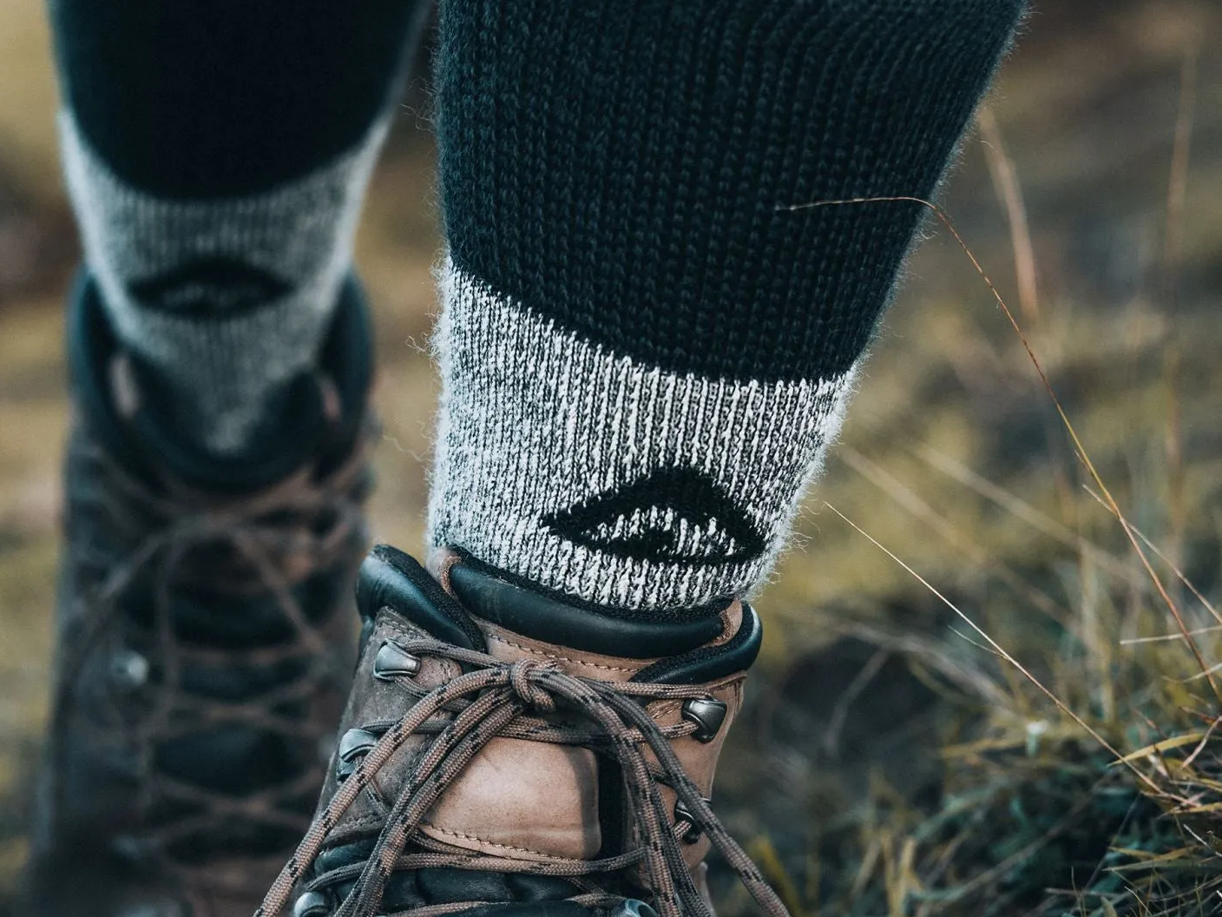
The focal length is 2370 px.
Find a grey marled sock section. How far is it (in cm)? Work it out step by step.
Position in the image: (614, 461)
Edges: (441, 412), (796, 507)
Apparent size = √((796 - 441)² + (507 - 412)²) = 367 px
Physical size ≈ 8.8 cm
Distance = focal length × physical size / apparent size = 2370 × 8.8 / 367 = 56.8 cm
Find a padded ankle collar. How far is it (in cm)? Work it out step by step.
Position in the image: (190, 463)
Edges: (76, 399), (361, 410)
Apparent size = √((361 - 76)² + (410 - 399)²) = 285 px
Physical size ≈ 9.5 cm
Distance = focal length × physical size / apparent size = 2370 × 9.5 / 285 = 79.0 cm
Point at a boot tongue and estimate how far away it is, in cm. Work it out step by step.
Position in the image: (548, 771)
Edges: (508, 856), (575, 607)
Apparent size = √((575 - 508)² + (856 - 607)²) = 258 px
Physical size ≈ 6.3 cm
Distance = focal length × physical size / apparent size = 2370 × 6.3 / 258 = 57.9 cm
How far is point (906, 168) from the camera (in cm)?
54.0
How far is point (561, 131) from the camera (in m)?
0.536
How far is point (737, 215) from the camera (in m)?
0.533
